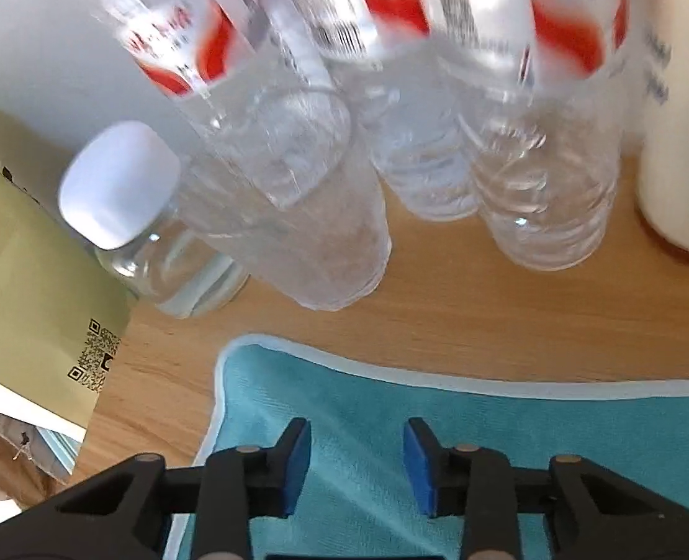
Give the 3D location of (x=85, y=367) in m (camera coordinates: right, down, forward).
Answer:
(-0.181, 0.058, 0.282)

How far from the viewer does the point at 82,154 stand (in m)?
0.203

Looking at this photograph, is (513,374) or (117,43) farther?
(117,43)

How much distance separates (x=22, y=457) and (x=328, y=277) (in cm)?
74.3

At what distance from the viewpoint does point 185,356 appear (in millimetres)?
254

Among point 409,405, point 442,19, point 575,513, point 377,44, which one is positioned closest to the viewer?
point 575,513

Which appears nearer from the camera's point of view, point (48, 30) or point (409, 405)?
point (409, 405)

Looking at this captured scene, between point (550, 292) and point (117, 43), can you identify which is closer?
point (550, 292)

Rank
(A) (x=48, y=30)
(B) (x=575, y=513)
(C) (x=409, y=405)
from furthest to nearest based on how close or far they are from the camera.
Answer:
(A) (x=48, y=30), (C) (x=409, y=405), (B) (x=575, y=513)

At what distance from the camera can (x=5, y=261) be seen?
238 millimetres

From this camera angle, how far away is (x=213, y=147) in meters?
0.196

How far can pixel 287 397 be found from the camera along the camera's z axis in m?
0.206

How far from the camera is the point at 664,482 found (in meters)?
0.127

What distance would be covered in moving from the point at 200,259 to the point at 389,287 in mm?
101

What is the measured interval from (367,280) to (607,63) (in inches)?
5.59

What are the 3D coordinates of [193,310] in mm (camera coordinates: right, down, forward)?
(-88, 17, 260)

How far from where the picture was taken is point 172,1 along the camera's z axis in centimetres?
15.6

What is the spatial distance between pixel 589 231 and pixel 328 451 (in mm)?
145

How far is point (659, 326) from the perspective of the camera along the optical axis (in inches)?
6.24

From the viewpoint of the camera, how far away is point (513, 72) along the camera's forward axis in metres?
0.112

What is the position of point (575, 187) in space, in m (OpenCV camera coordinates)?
(0.083, -0.035, 0.150)

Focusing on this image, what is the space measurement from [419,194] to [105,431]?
0.232 metres

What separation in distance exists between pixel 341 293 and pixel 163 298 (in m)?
0.109
